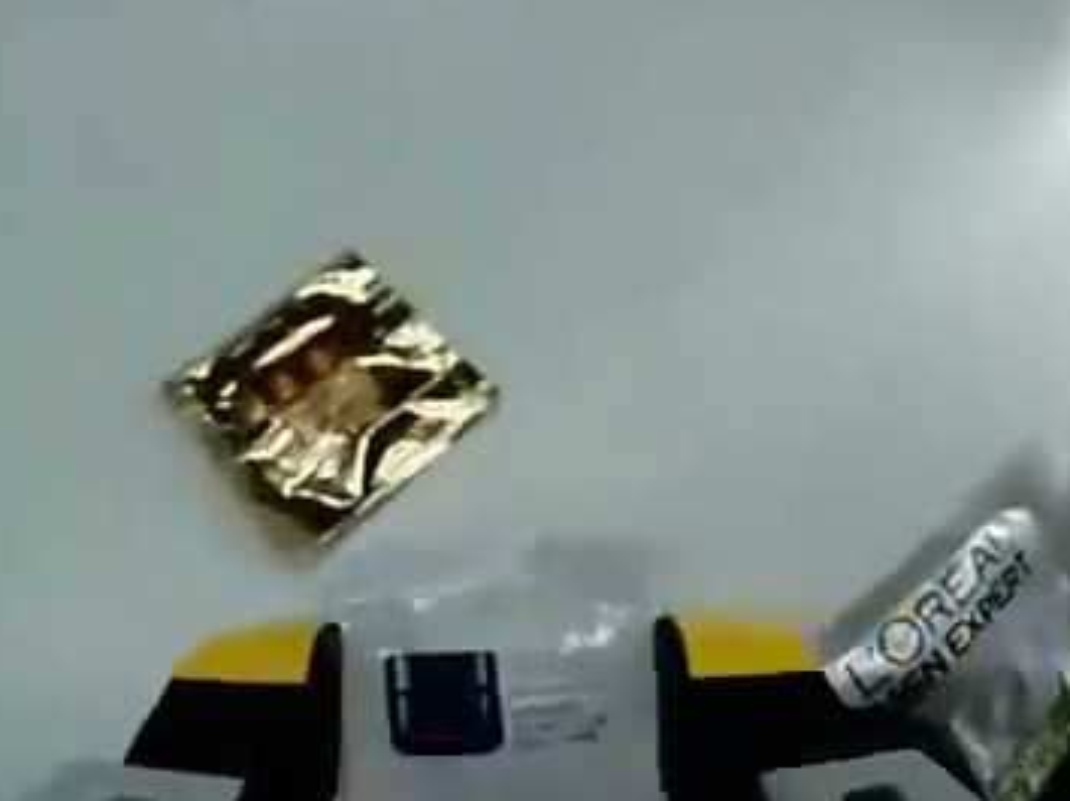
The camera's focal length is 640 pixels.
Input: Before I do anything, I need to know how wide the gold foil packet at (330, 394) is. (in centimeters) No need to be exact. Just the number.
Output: 6
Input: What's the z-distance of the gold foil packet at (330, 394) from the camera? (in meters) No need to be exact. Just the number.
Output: 0.15
